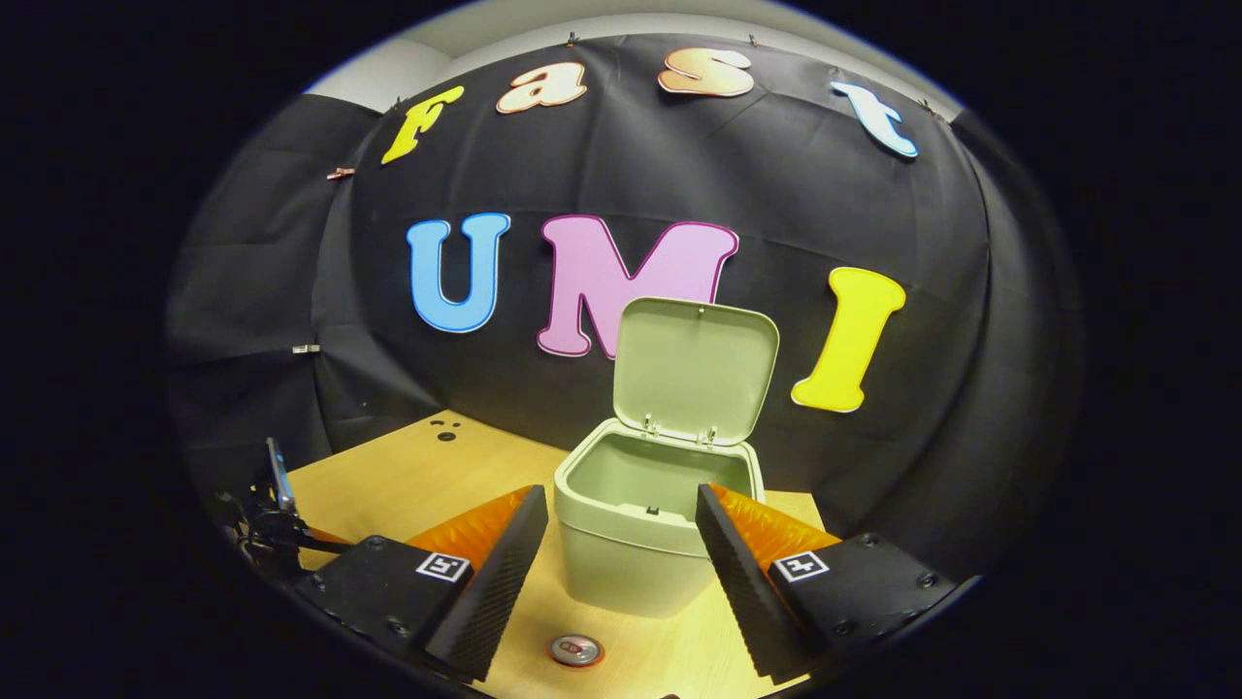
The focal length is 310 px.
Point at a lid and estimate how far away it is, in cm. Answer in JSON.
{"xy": [696, 348], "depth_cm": 35.0}
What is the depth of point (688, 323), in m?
0.344
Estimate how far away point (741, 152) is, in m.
0.387
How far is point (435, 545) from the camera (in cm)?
7.6
